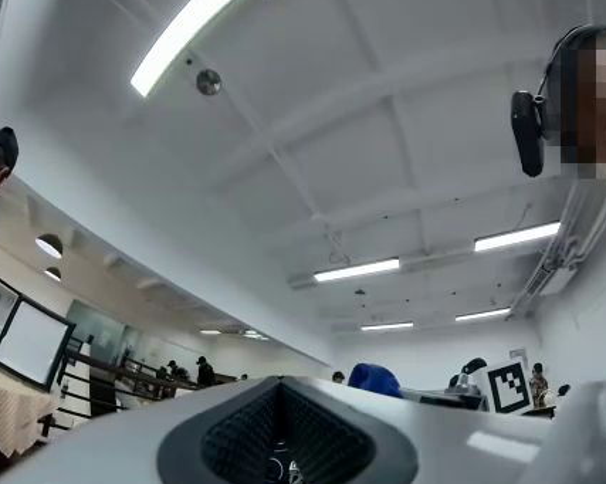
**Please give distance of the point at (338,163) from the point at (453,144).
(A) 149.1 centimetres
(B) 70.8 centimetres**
(A) 149.1 centimetres

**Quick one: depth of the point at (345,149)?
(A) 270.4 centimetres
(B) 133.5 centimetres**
(A) 270.4 centimetres

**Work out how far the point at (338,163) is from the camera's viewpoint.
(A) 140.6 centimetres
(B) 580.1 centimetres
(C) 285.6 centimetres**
(C) 285.6 centimetres

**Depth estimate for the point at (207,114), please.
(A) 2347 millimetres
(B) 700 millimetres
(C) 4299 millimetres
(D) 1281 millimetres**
(A) 2347 millimetres

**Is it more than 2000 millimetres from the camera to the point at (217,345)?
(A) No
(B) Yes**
(B) Yes

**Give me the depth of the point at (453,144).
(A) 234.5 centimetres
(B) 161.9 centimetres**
(A) 234.5 centimetres

